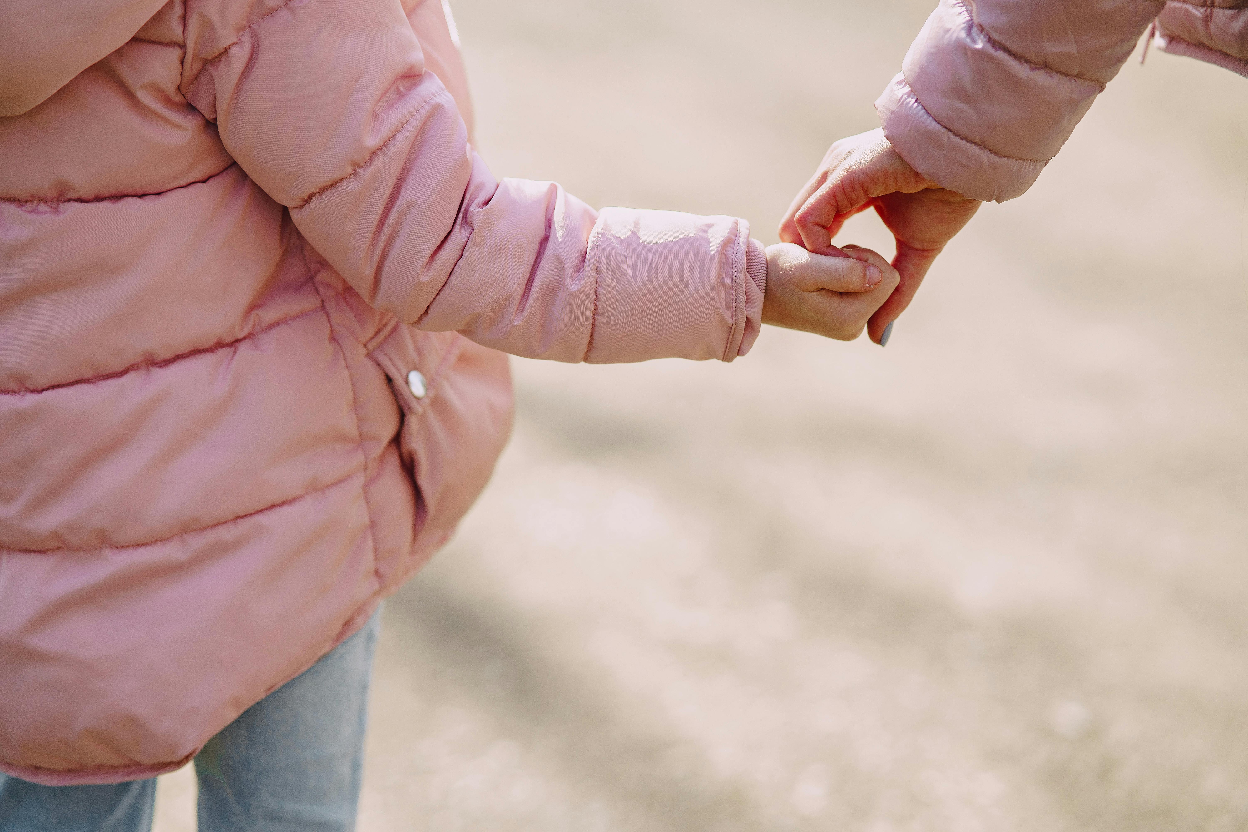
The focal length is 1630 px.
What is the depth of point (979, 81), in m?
0.968
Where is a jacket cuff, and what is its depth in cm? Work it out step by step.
Position in the image: (950, 150)
Opposite edges: (875, 105), (1022, 193)
Apparent size = sqrt((1022 - 875)**2 + (193 - 105)**2) = 171 px
Physical size ~ 10.5 cm
Depth = focal length * physical size / apparent size = 1630 * 10.5 / 171 = 100.1 cm
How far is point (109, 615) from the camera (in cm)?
90.7
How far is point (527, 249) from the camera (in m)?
0.923
